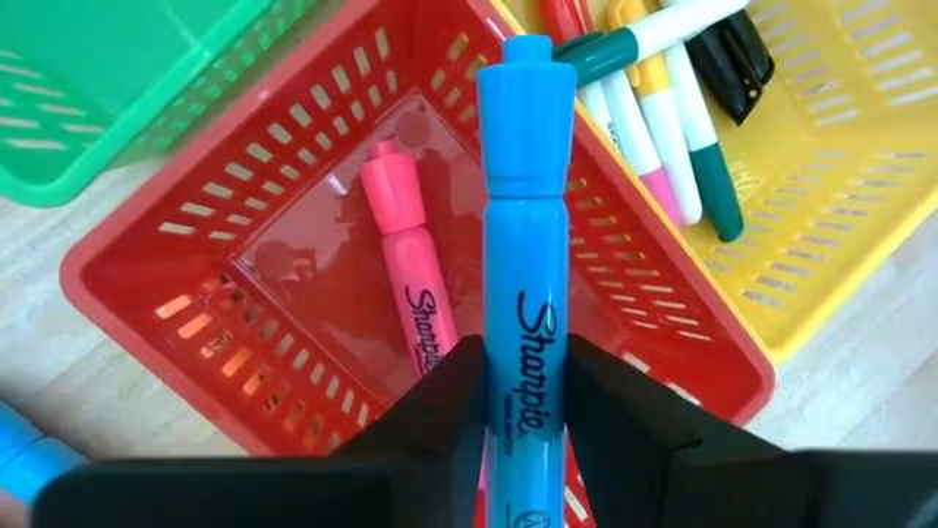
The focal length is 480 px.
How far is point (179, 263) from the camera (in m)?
0.136
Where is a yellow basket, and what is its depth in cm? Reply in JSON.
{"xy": [831, 148], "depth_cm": 19.0}
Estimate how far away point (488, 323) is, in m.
0.087
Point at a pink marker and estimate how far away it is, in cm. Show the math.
Pixel: (389, 170)
Edge pixels: (386, 262), (434, 250)
Size in pixels = √((434 - 386)² + (262 - 250)²) = 49 px
Actual size ≈ 1.7 cm
Depth = focal length × actual size / size in pixels = 480 × 1.7 / 49 = 16.7 cm
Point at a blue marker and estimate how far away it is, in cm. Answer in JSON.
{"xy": [525, 85], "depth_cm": 7.7}
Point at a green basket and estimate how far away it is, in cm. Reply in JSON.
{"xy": [119, 66], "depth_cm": 14.8}
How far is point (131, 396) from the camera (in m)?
0.162
